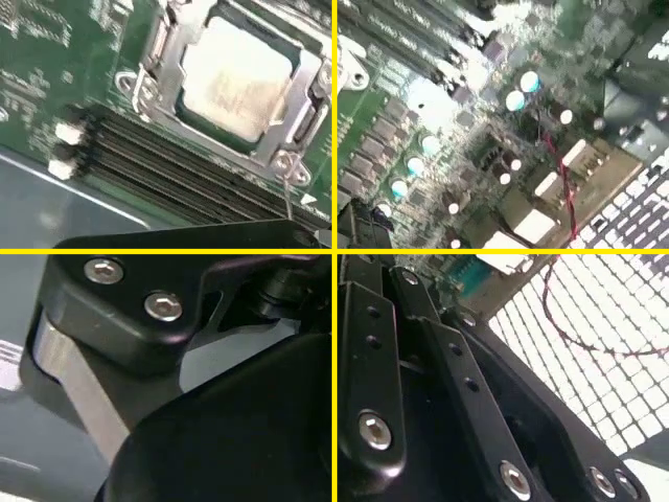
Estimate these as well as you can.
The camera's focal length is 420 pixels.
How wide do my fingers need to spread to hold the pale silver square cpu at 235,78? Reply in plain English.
The physical width of the pale silver square cpu at 235,78 comes out to 4.5 cm.
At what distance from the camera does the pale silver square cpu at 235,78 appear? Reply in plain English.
The depth of the pale silver square cpu at 235,78 is 18.3 cm.
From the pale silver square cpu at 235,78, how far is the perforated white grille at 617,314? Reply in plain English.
distance from the pale silver square cpu at 235,78 to the perforated white grille at 617,314 is roughly 18.1 cm
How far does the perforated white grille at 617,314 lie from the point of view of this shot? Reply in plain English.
The distance from the camera to the perforated white grille at 617,314 comes out to 15.1 cm.
